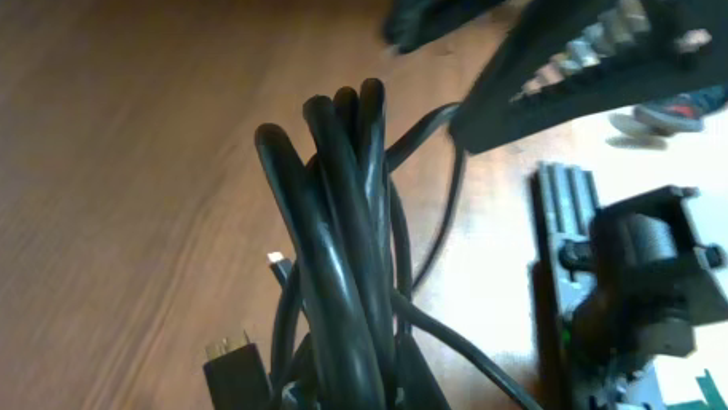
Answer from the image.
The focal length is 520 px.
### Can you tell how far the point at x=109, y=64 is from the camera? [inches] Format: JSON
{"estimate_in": 24.5}

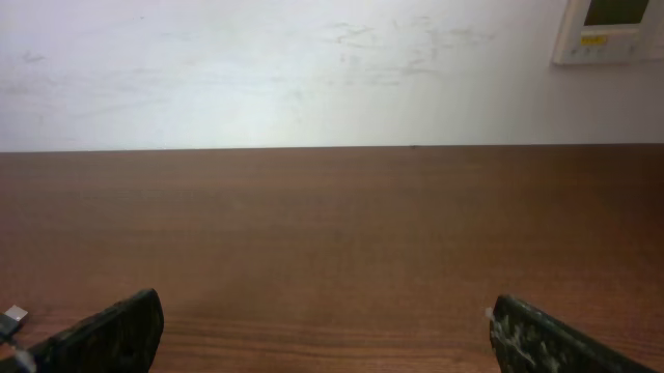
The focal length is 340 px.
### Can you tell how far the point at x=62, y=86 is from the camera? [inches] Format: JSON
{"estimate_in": 23.5}

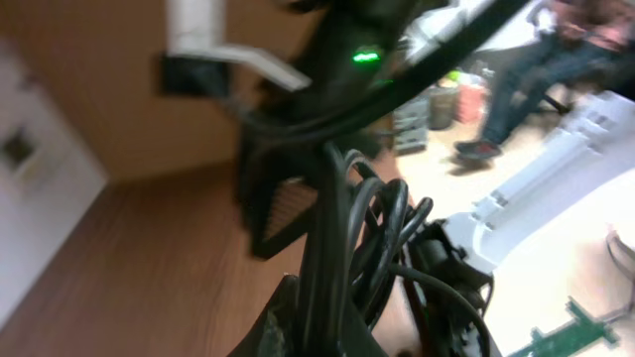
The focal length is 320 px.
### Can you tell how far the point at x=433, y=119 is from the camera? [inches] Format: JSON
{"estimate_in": 92.3}

